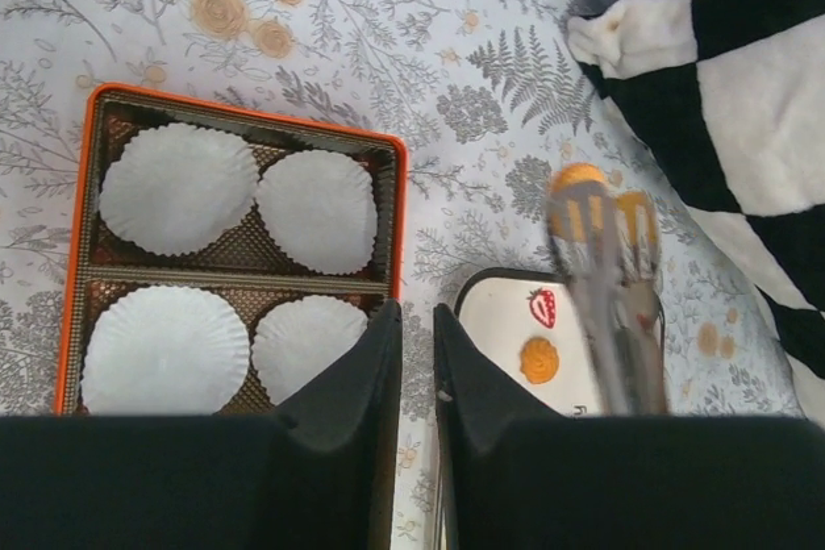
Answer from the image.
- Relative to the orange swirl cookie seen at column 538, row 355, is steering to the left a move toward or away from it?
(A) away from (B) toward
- A
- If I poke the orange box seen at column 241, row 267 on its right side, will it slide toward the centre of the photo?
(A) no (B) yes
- A
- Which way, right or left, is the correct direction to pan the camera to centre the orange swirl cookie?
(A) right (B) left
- A
